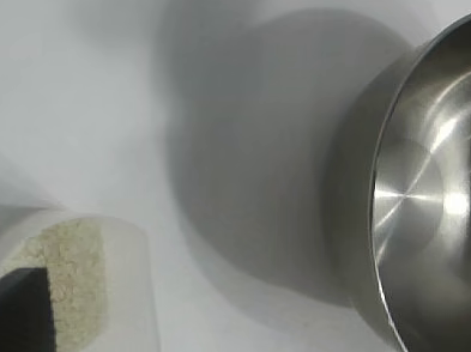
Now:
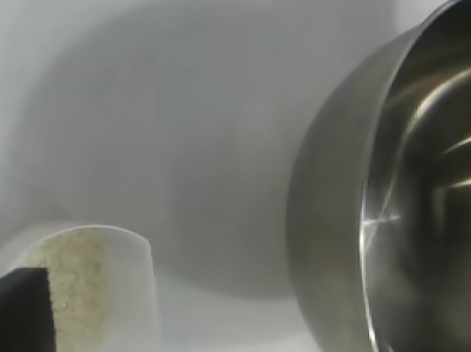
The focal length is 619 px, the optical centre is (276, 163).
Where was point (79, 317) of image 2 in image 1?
[78, 307]
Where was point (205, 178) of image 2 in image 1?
[203, 167]
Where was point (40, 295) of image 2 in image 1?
on the gripper
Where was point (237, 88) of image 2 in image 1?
[235, 75]
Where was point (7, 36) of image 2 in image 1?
[1, 25]
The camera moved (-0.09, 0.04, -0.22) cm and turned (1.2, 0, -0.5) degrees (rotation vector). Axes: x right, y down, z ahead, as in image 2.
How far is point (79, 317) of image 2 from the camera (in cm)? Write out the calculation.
In image 1: (78, 307)
Lens distortion: small
Corrected for the turn = (78, 307) rotated by (-1.2, 0, 0.5) degrees = (76, 319)
Parallax in x = 76 − 79 = -3 px, too small to triangulate
Estimated depth ≈ 29.2 cm
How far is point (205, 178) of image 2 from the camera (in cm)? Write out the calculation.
In image 1: (203, 167)
Lens distortion: small
Corrected for the turn = (203, 167) rotated by (-1.2, 0, 0.5) degrees = (203, 179)
Parallax in x = 203 − 205 = -2 px, too small to triangulate
Estimated depth ≈ 35.1 cm
